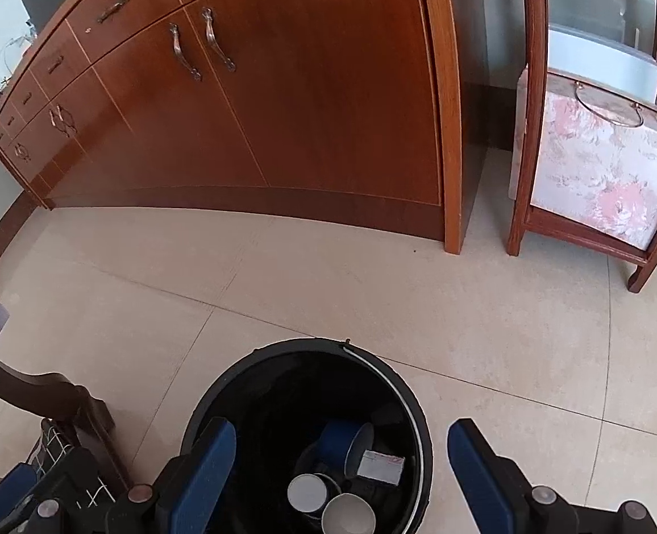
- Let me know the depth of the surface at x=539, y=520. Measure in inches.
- roughly 2.1 in
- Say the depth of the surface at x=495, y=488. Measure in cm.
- roughly 6.6 cm
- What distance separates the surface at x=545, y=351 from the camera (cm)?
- roughly 48.9 cm
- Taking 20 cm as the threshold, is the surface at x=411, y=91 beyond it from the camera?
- yes
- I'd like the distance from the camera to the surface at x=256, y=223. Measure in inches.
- roughly 34.4 in
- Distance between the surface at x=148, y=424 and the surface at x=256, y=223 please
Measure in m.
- roughly 0.540 m
